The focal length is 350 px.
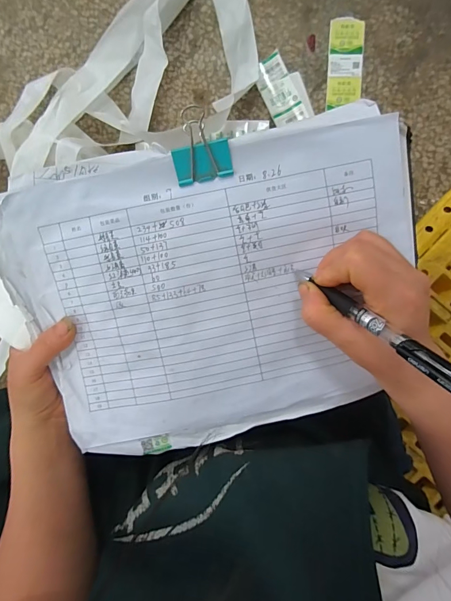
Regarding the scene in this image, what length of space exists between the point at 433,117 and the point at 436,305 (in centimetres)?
35.9

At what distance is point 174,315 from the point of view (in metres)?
0.273

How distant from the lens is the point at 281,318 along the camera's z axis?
0.280m

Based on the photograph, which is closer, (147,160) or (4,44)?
(147,160)

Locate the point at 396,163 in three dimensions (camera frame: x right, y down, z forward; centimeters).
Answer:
(12.8, -10.4, 26.0)

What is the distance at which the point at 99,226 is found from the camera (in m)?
0.258

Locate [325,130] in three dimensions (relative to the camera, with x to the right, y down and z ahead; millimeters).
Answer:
(72, -124, 246)

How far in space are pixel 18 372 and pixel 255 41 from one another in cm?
67.1

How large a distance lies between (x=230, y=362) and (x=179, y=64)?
0.628 m

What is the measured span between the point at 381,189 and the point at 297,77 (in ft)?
1.634

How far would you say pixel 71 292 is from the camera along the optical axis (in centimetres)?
27.4

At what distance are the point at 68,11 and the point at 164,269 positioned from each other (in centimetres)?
70.4

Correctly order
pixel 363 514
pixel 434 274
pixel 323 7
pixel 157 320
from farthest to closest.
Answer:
pixel 323 7 → pixel 434 274 → pixel 157 320 → pixel 363 514

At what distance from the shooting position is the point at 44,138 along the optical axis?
62.0 cm

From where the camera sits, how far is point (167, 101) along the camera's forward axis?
66.0 centimetres

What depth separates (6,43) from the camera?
0.655 metres

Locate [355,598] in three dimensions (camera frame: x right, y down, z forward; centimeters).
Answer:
(6.6, 15.0, 19.4)

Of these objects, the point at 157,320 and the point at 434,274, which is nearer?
the point at 157,320

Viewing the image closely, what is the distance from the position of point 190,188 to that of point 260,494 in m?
0.222

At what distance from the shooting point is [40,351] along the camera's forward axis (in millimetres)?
276

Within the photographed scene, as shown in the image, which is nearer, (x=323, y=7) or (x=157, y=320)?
(x=157, y=320)

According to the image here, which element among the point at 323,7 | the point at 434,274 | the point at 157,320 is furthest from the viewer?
the point at 323,7

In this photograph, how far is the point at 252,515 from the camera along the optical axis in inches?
9.87
